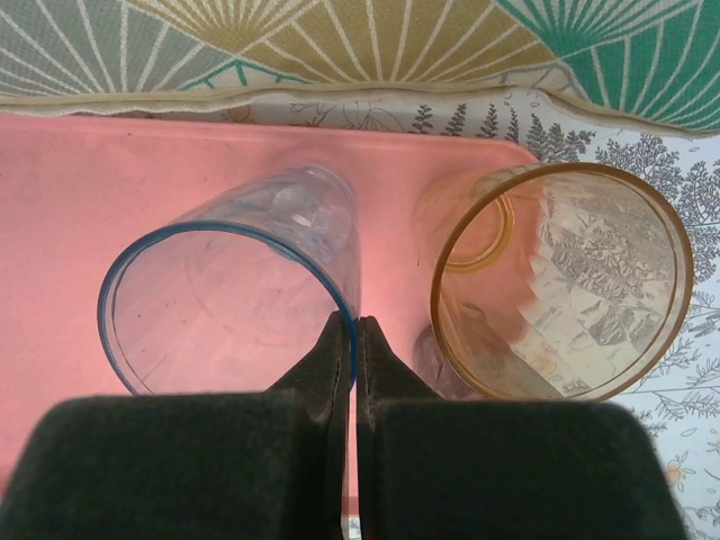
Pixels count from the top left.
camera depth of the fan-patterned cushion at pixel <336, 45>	161 mm
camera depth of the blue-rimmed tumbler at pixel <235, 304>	187 mm
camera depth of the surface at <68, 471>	32 mm
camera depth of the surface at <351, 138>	257 mm
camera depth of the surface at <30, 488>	31 mm
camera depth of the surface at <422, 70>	174 mm
